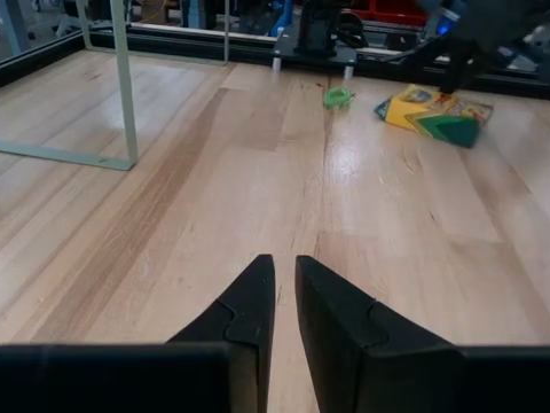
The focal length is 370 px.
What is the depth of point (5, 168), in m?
0.305
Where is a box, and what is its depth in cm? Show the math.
Position in the image: (439, 115)
Edges: (390, 98), (480, 128)
Size in pixels = √((480 - 390)² + (128 - 98)²) = 95 px
Real size ≈ 9.7 cm
Distance = focal length × real size / size in pixels = 370 × 9.7 / 95 = 37.8 cm
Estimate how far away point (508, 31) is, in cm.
33.4
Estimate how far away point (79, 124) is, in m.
0.377
